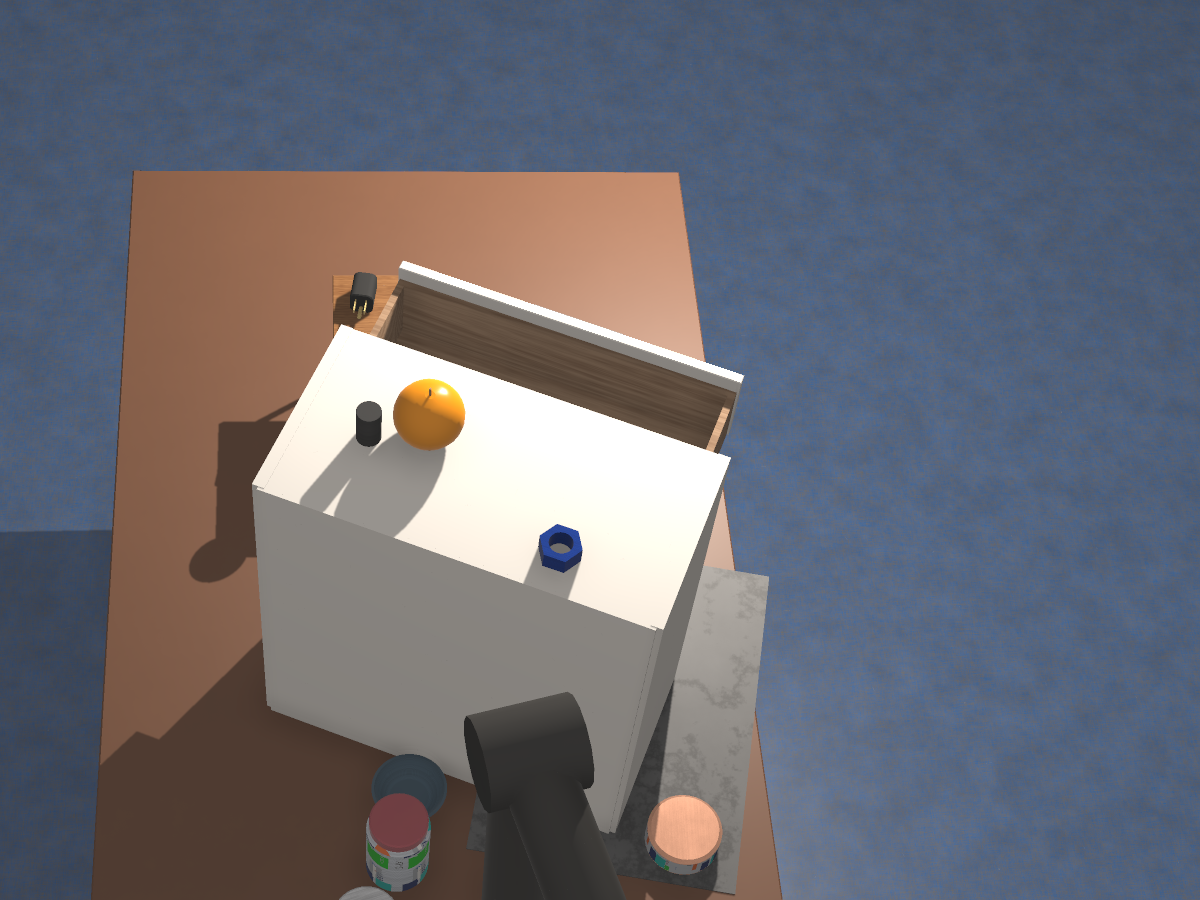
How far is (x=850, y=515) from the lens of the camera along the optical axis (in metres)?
3.749

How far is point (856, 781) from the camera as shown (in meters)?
3.443

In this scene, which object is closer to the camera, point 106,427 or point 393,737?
point 393,737

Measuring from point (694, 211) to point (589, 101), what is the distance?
351 mm

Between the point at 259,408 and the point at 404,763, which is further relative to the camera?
the point at 259,408

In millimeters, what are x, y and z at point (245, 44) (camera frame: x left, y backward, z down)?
(724, -4282, -829)

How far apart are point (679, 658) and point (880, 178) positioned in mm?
1999

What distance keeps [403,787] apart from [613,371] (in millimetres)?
540

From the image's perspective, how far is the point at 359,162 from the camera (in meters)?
4.125

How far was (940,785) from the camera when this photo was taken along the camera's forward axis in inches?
135.96

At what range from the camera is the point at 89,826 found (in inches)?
128.67

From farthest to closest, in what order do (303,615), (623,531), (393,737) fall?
1. (393,737)
2. (303,615)
3. (623,531)

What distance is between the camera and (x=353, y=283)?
2.525 meters

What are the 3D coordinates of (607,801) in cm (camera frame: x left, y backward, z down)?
(-0.8, -231.4, 38.8)

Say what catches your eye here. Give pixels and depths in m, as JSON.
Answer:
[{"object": "plug", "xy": [363, 293], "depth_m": 2.514}, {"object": "nut", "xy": [564, 538], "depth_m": 2.044}]

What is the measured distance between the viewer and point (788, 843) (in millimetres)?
3366

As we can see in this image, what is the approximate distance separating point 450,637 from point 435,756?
0.893ft

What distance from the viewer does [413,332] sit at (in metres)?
2.321
